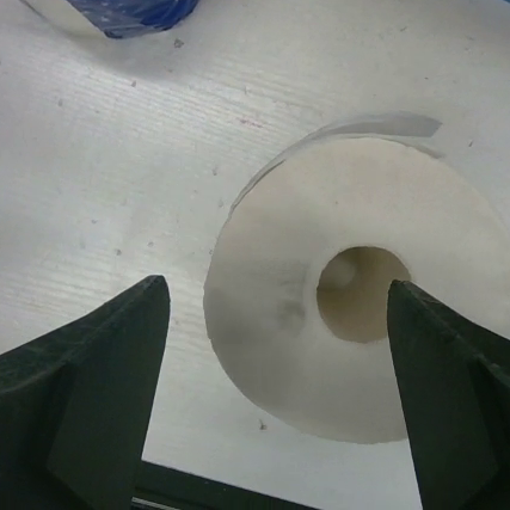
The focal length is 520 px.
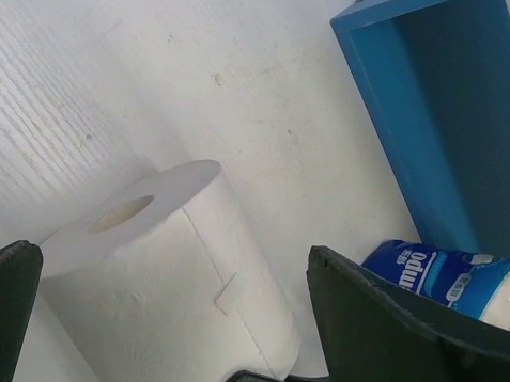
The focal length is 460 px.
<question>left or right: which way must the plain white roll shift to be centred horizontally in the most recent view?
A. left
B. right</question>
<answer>B</answer>
